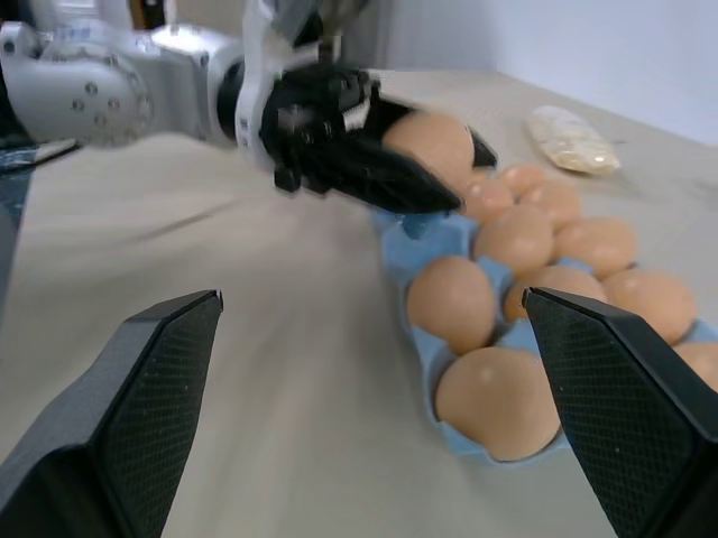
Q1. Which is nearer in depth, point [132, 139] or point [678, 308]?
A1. point [678, 308]

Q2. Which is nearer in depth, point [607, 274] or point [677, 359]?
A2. point [677, 359]

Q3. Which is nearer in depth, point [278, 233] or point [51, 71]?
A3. point [51, 71]

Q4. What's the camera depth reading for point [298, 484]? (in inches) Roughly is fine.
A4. about 6 in

